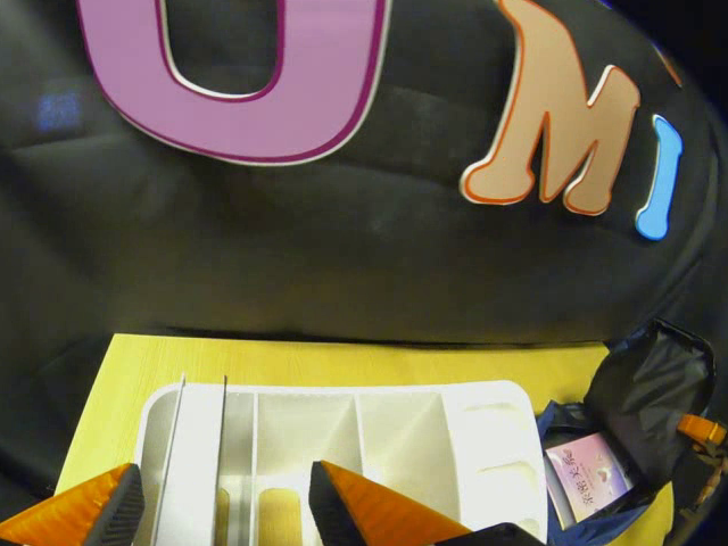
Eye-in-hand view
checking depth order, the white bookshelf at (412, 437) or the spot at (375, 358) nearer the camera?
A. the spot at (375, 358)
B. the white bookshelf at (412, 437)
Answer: B
